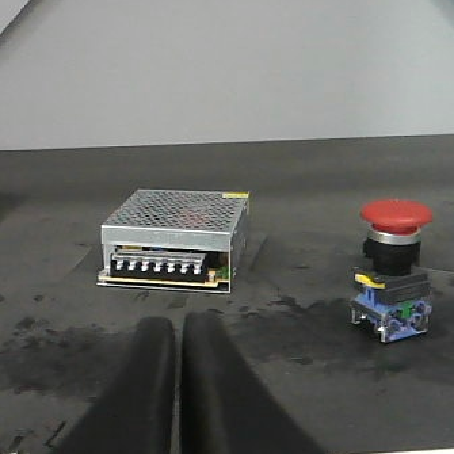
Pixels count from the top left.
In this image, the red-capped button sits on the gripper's right.
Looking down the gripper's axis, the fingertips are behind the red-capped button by 245mm.
